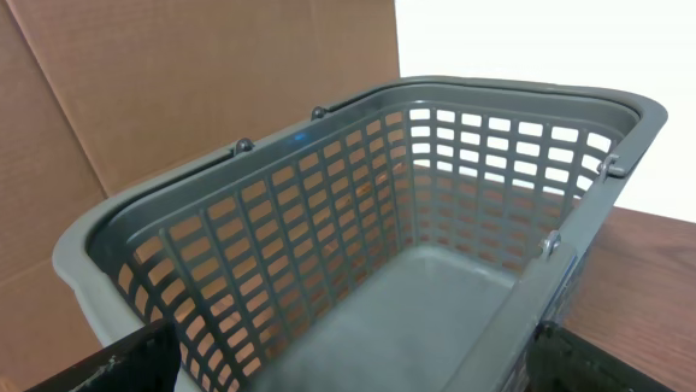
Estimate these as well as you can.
Camera-to-point at [531, 209] range?
(A) 206 millimetres
(B) 450 millimetres
=> (B)
Give the depth of the point at [161, 270] relative to the camera.
(A) 663 millimetres
(B) 170 millimetres
(C) 336 millimetres
=> (C)
Check whether the distance from the camera to the point at [74, 24] is below 200 millimetres.
(A) No
(B) Yes
=> (A)
What depth would a depth sensor at the camera report for the point at [279, 4]?
(A) 262 millimetres
(B) 564 millimetres
(C) 122 millimetres
=> (B)
What's the distance to the point at [55, 268] from the camera position?
(A) 236 millimetres
(B) 128 millimetres
(C) 810 millimetres
(D) 437 millimetres
=> (A)
what's the real distance the point at [161, 270] to the point at [531, 209]
(A) 991 millimetres
(B) 247 millimetres
(C) 393 millimetres
(D) 624 millimetres
=> (C)
